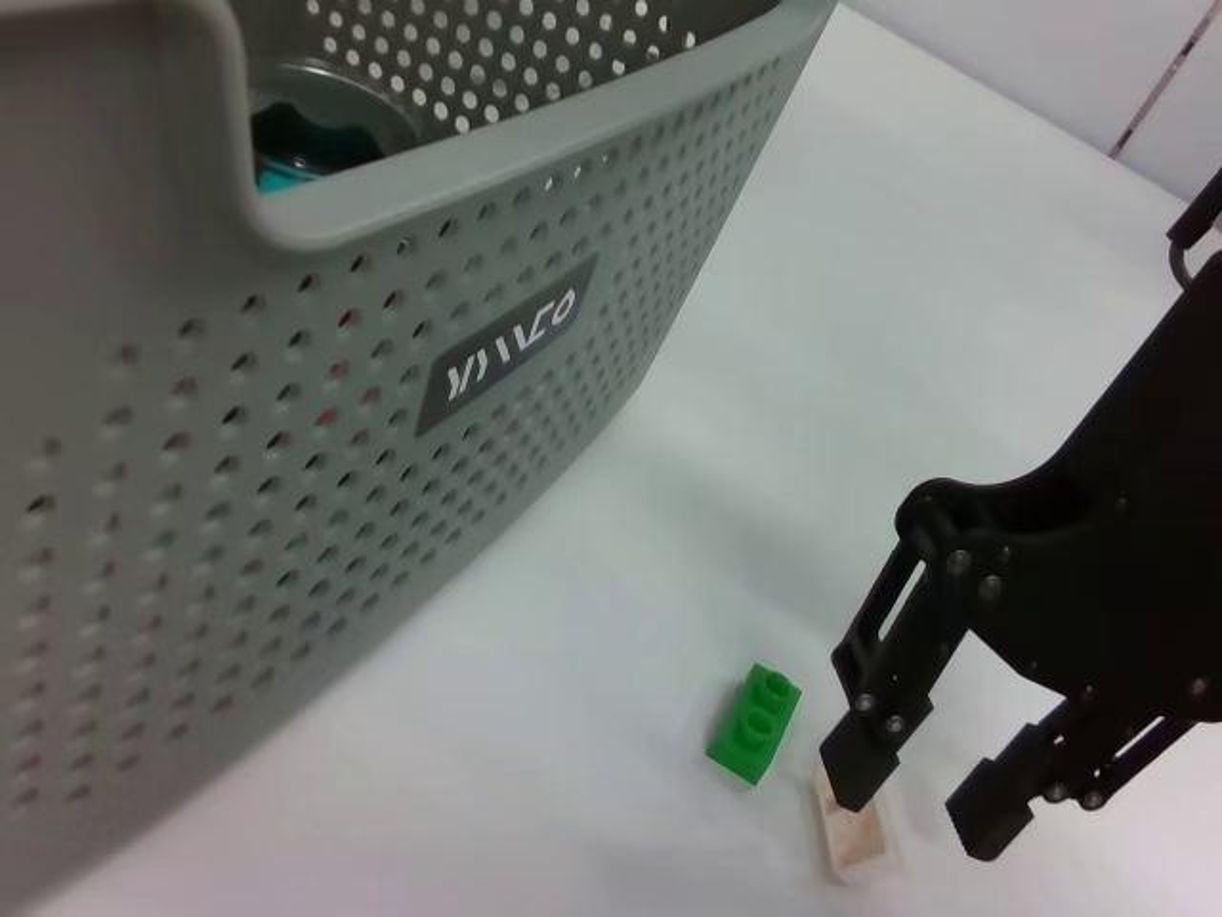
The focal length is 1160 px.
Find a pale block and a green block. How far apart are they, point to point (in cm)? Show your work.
Pale block: pixel (854, 837), depth: about 30.2 cm
Green block: pixel (758, 723), depth: about 30.9 cm
Offset across the image: about 3.6 cm
Depth offset = 30.9 - 30.2 = 0.7 cm
Total distance = sqrt(offset across the image^2 + depth offset^2) = sqrt(3.6^2 + 0.7^2) = 3.7 cm
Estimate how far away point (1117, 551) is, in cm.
20.5
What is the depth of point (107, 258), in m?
0.127
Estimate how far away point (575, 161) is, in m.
0.207
